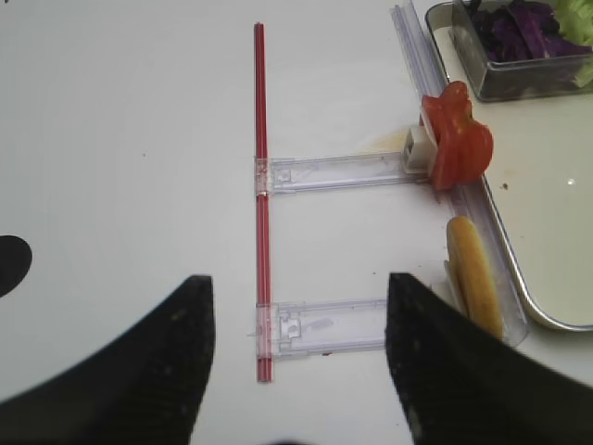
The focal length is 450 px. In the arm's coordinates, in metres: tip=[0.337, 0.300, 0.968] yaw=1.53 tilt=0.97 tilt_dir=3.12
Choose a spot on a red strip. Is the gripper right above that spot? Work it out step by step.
Red strip: pixel (264, 294)
Going straight down, the gripper lands at: (308, 427)
Offset right in the image ≈ -0.032 m
Offset up in the image ≈ 0.092 m
Image right, in the arm's axes = (cos(yaw), sin(yaw)) = (cos(1.53), sin(1.53)) = (0.041, 0.999)
Image up, in the arm's axes = (-sin(yaw), cos(yaw)) = (-0.999, 0.041)
Move = offset right · image right + offset up · image up = -0.032 · (0.041, 0.999) + 0.092 · (-0.999, 0.041) = (-0.093, -0.028) m
Target = tip + move = (0.337, 0.300) + (-0.093, -0.028) = (0.244, 0.272) m
Distance to move = √((-0.093)² + (-0.028)²) = 0.097 m
Lined up (within 0.02 m)? 0.097 ≥ 0.02, so no
